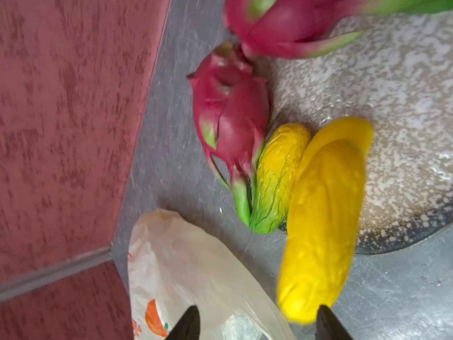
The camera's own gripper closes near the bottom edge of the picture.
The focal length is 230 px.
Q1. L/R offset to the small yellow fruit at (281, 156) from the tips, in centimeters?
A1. Right by 2.6 cm.

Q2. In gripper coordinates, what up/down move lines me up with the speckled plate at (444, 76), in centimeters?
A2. Up by 8.6 cm.

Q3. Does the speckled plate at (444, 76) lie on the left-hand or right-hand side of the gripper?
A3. Right.

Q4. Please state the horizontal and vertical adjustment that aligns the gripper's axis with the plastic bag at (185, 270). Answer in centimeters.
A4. Left by 10.1 cm, down by 15.1 cm.

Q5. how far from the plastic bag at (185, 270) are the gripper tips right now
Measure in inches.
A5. Around 10.1 in.

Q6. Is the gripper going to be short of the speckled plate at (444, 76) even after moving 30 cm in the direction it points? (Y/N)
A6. N.

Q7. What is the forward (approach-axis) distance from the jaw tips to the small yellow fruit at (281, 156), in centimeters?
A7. Around 15.3 cm.

